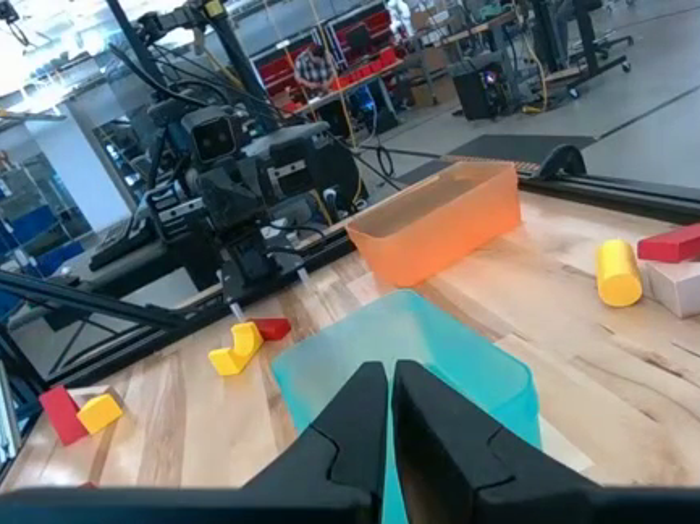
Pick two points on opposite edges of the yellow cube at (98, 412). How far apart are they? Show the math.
Physical span ~ 4.2 cm
Edge pixels: (83, 422), (115, 401)
Span in the image = sqrt((115 - 83)**2 + (422 - 401)**2) = 38 px
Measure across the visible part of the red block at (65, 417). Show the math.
Physical span ~ 6.4 cm
Edge pixels: (50, 390), (77, 438)
Span in the image = sqrt((77 - 50)**2 + (438 - 390)**2) = 55 px
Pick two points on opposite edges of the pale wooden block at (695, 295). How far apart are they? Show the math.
Physical span ~ 3.6 cm
Edge pixels: (695, 262), (695, 314)
Span in the image = 314 - 262 = 52 px
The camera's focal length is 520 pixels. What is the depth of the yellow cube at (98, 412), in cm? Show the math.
Distance = focal length * physical span / span in the image = 520 * 4.2 / 38 = 57.5 cm
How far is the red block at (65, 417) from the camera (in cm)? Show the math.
Distance = focal length * physical span / span in the image = 520 * 6.4 / 55 = 60.5 cm
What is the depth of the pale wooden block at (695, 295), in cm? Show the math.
Distance = focal length * physical span / span in the image = 520 * 3.6 / 52 = 36.0 cm
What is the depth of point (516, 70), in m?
4.99
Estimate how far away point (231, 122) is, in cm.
56.1
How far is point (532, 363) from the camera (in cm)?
38.6
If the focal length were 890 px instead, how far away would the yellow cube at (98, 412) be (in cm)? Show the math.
Distance = focal length * physical span / span in the image = 890 * 4.2 / 38 = 98.4 cm
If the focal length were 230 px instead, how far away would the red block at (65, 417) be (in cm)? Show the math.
Distance = focal length * physical span / span in the image = 230 * 6.4 / 55 = 26.8 cm
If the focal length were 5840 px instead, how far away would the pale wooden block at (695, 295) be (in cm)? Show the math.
Distance = focal length * physical span / span in the image = 5840 * 3.6 / 52 = 404.3 cm
